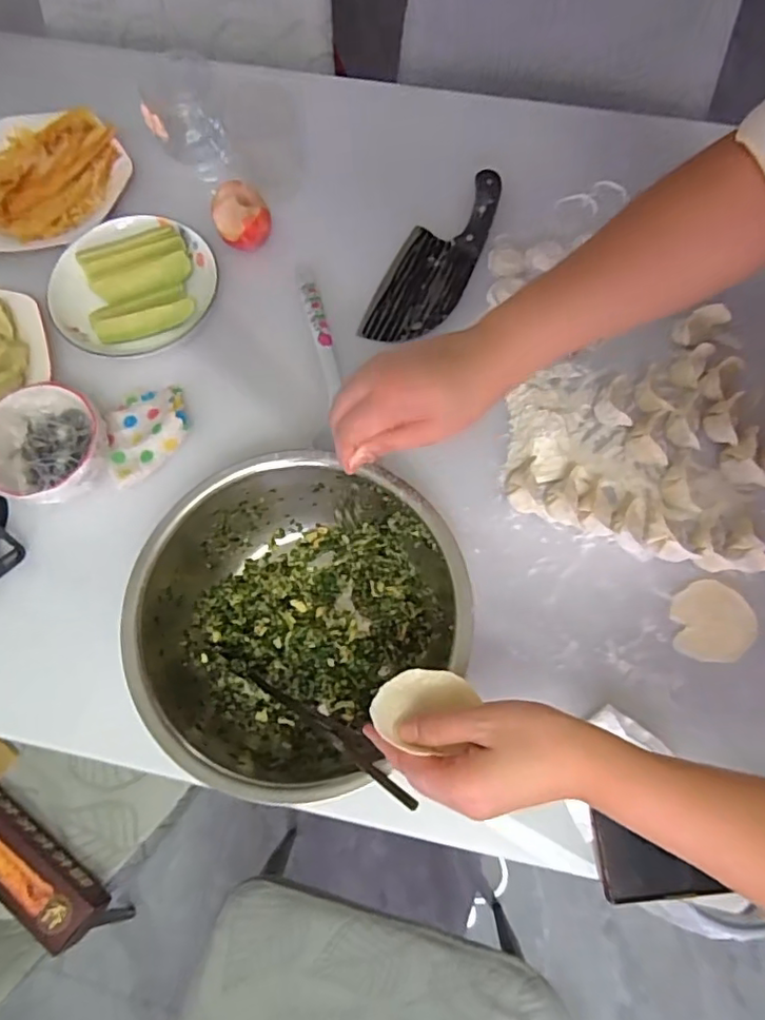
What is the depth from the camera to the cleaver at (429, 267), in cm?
68.2
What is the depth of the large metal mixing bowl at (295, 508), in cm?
51.4
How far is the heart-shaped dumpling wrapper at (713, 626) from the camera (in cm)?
55.8
